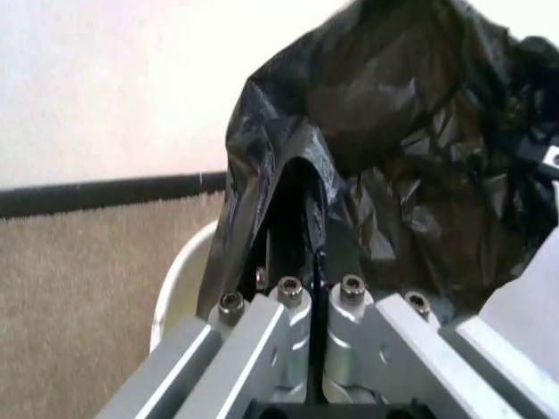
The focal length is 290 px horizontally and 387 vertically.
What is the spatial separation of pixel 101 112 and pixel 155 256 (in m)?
0.22

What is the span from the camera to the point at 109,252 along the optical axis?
525 millimetres

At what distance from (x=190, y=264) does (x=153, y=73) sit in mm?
274

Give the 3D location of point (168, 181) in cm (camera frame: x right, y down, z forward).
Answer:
(-23.5, -4.5, 60.8)

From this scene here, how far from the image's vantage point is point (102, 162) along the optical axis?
1.653ft

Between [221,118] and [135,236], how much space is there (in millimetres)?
243

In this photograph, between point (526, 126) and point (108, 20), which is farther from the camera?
point (108, 20)

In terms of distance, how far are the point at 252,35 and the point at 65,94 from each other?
292 millimetres

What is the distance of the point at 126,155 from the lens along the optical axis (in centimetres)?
52.0

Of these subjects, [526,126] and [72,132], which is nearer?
[526,126]

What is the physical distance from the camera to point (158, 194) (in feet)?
2.01

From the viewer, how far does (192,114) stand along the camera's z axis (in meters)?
0.54

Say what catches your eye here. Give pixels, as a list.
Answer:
- film [394, 157]

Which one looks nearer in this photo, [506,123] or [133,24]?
[506,123]

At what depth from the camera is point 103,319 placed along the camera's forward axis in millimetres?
467

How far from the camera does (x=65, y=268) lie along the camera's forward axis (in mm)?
477

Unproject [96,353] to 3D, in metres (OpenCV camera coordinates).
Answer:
(-0.284, 0.168, 0.439)

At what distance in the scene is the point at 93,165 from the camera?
49.7cm
